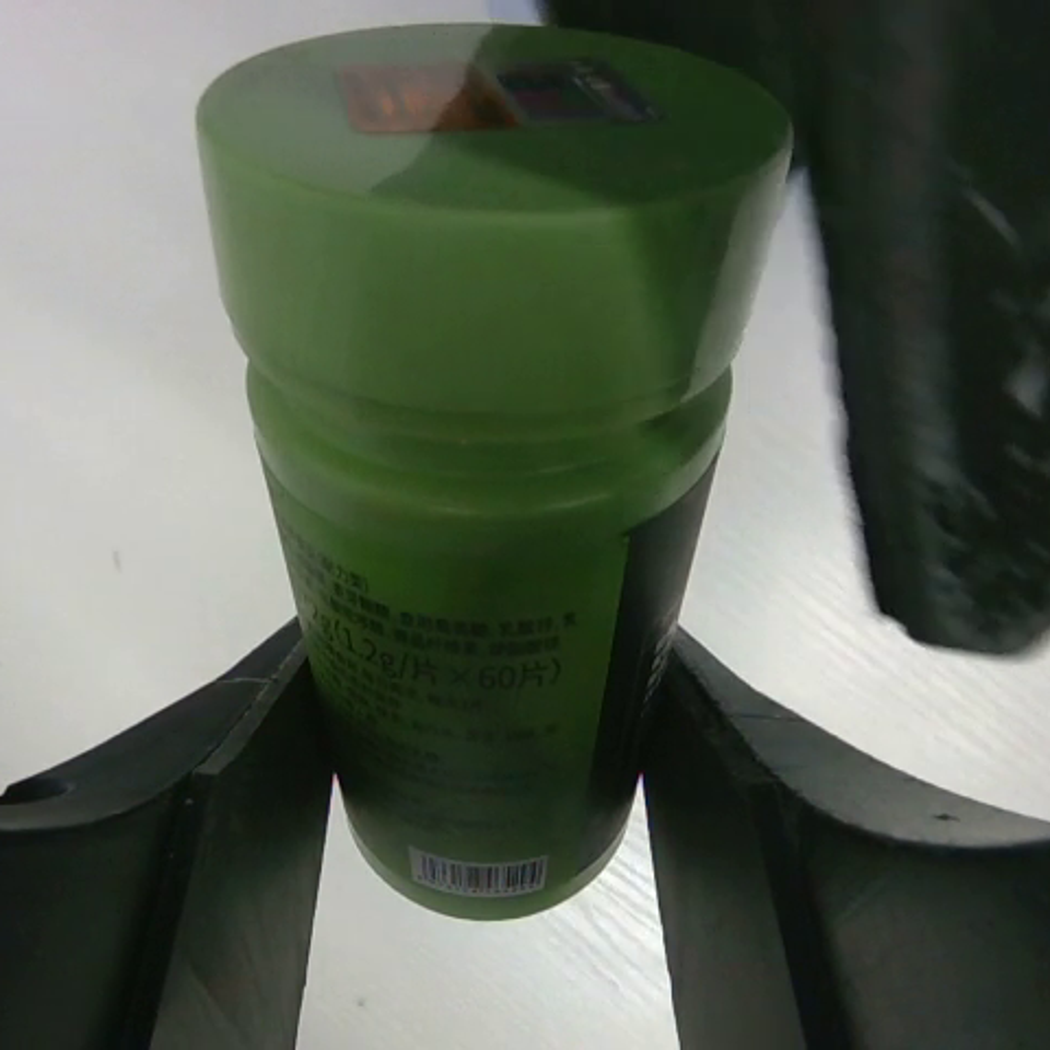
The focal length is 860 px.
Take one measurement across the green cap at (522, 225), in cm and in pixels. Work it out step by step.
True span ≈ 4.2 cm
Edge pixels: (211, 215), (769, 233)
Apparent span = √((769 − 211)² + (233 − 215)²) = 558 px
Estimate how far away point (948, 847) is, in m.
0.047
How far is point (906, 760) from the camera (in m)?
0.241
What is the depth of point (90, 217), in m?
0.300
